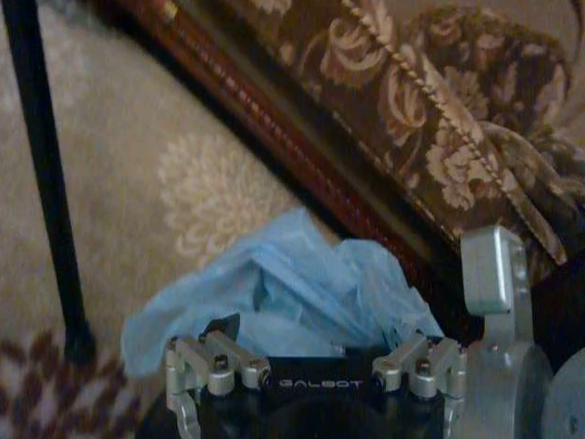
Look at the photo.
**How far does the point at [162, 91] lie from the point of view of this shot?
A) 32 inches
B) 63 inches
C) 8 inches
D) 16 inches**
A

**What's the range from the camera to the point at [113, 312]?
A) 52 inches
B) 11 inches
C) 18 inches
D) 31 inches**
C

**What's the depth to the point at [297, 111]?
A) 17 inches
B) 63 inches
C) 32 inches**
C

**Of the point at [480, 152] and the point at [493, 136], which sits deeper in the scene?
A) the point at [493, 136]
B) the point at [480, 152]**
A

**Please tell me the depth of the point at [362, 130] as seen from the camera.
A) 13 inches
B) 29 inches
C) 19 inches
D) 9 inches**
B

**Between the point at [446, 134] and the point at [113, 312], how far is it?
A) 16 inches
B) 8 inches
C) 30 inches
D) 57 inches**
C

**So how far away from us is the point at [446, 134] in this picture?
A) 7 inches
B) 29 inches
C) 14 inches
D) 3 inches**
B

